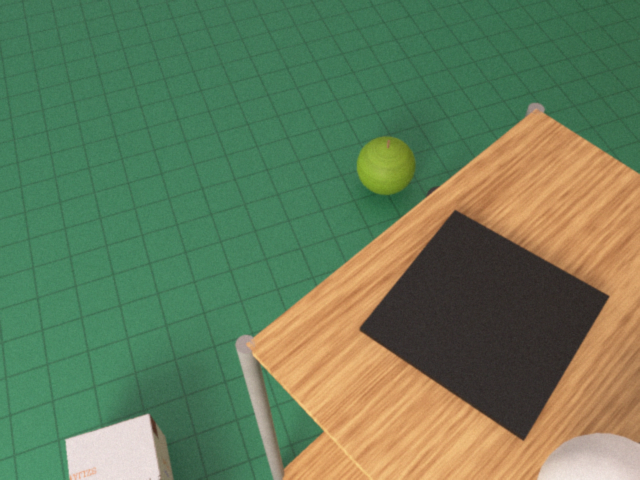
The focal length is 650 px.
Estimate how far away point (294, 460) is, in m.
0.564
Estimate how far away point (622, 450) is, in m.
0.256
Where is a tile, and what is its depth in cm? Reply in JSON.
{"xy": [487, 321], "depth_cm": 34.2}
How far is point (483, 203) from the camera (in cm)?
39.0
